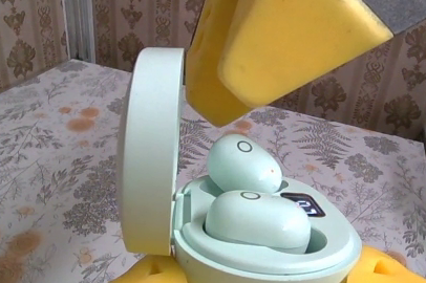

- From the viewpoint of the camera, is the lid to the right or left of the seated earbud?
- Left
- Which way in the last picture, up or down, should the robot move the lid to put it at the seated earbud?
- Down
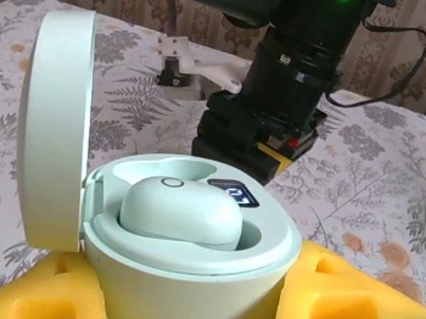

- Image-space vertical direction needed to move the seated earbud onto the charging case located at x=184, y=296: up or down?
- Down
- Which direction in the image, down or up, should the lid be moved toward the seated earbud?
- Down
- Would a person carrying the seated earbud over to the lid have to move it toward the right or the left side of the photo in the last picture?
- Left
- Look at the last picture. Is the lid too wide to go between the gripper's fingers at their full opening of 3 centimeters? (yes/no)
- No
